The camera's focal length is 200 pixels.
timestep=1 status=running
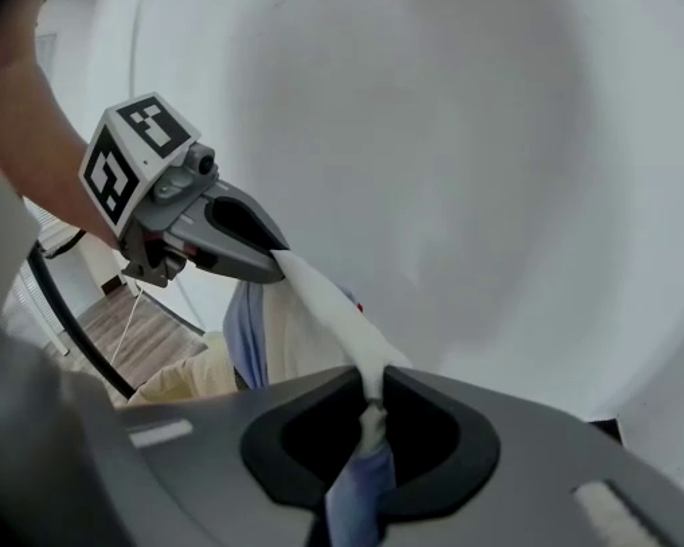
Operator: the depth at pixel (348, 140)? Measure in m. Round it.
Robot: 0.22 meters
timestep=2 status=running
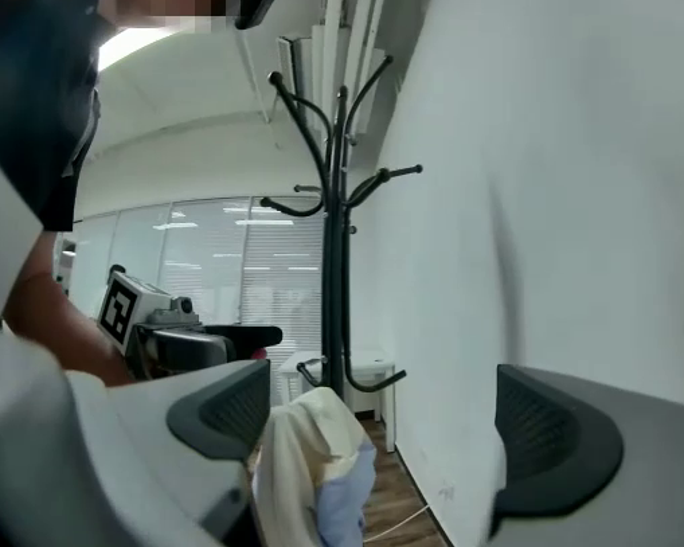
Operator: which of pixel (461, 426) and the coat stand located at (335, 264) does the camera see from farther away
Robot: pixel (461, 426)
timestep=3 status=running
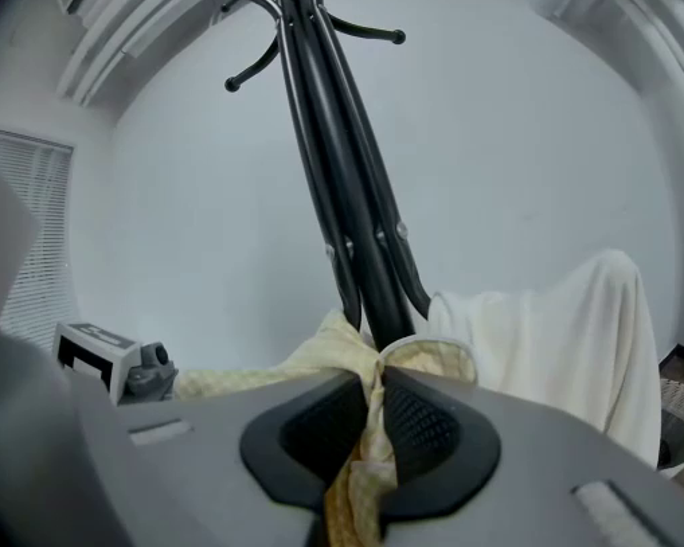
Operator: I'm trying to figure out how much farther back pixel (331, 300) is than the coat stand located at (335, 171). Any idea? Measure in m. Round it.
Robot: 0.48 meters
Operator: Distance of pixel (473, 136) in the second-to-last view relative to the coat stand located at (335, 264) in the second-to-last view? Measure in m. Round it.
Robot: 0.60 meters
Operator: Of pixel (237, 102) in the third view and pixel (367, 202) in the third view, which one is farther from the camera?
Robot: pixel (237, 102) in the third view
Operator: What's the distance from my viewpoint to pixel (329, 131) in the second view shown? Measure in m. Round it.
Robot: 0.41 meters
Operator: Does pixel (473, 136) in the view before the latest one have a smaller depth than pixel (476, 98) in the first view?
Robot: no
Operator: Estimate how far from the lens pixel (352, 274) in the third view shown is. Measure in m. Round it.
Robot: 0.13 meters
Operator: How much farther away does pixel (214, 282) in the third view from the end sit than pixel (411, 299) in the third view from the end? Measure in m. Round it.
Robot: 0.24 meters
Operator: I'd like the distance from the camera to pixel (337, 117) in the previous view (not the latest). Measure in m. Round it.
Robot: 0.41 meters
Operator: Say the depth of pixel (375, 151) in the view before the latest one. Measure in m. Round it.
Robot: 2.21 meters
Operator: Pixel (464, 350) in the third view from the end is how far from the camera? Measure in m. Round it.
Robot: 0.31 meters
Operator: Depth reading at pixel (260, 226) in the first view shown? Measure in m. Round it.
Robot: 0.19 meters
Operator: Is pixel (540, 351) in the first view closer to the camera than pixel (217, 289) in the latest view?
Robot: yes
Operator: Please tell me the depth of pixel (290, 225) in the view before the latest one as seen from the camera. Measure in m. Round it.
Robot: 2.14 meters
